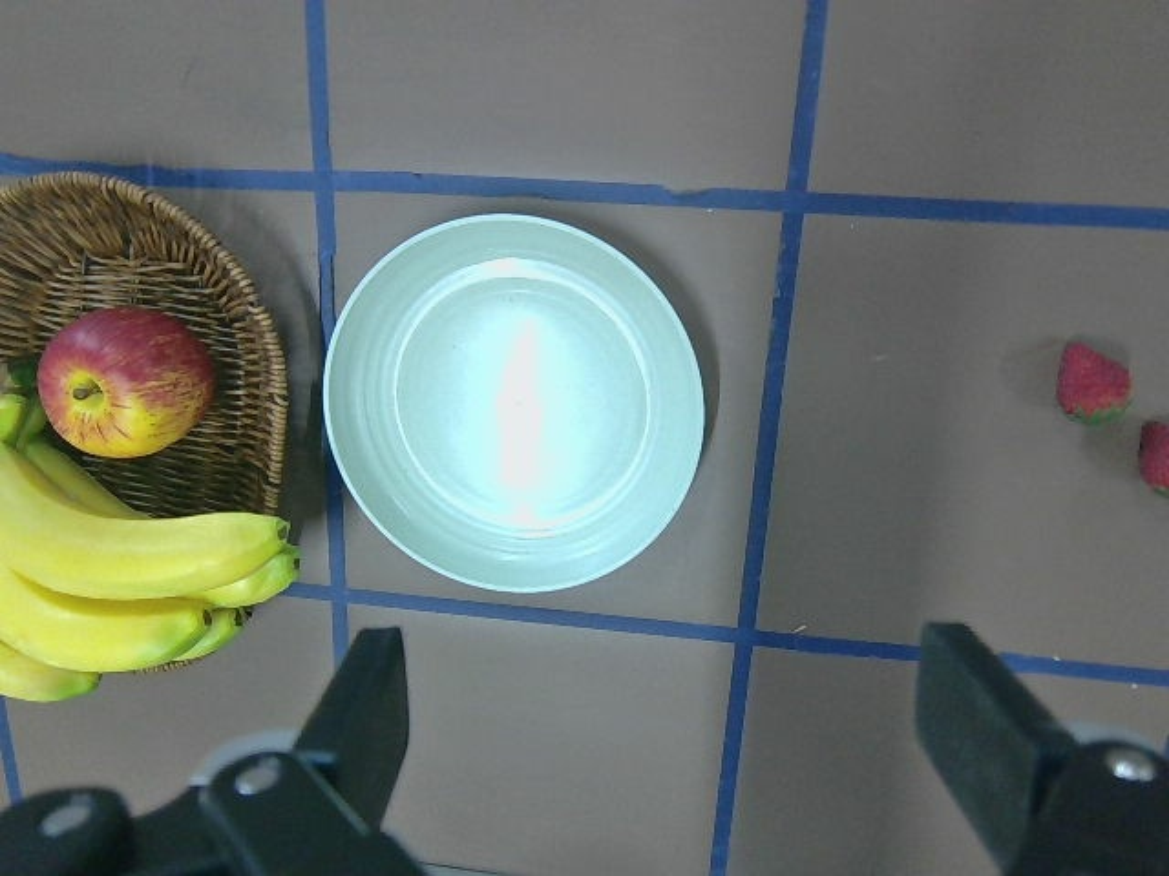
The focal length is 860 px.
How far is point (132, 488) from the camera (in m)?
0.49
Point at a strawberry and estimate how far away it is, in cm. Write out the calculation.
Position in the image: (1093, 384)
Opposite edges: (1085, 423), (1102, 354)
Apparent size = √((1102 − 1085)² + (423 − 354)²) = 71 px
True size ≈ 3.3 cm
Distance = focal length × true size ÷ apparent size = 860 × 3.3 ÷ 71 = 40.0 cm
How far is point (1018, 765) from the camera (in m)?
0.11
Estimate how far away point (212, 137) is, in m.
0.44
